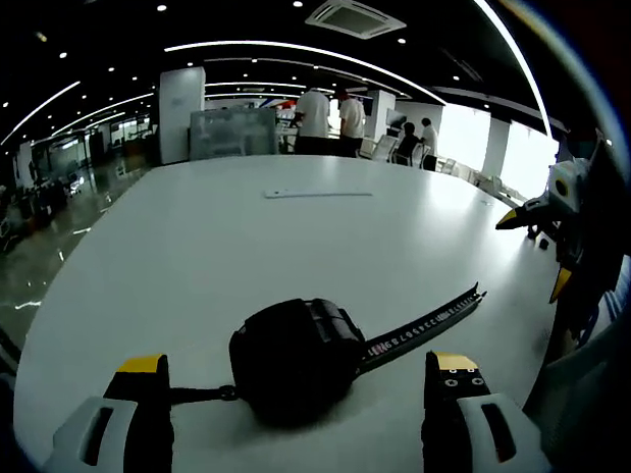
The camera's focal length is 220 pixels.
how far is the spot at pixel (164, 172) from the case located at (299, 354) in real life It's about 84.2 centimeters.
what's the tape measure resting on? the white table
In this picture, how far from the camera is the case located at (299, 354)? Roughly 9.7 centimeters from the viewpoint.
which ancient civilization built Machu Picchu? The Inca built Machu Picchu in the 15th century.
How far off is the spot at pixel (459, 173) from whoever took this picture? Roughly 448.4 centimeters.
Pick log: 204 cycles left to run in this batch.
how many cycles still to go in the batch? 204 cycles
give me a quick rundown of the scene A black tape measure with its marked blade pulled out sits on a large white table, close to the gripper. A long pale strip lies further back on the same table. Behind it is an open office with a dark ceiling, linear lights and a few people.
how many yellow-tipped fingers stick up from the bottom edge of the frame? There are two yellow-tipped fingers at the bottom edge.
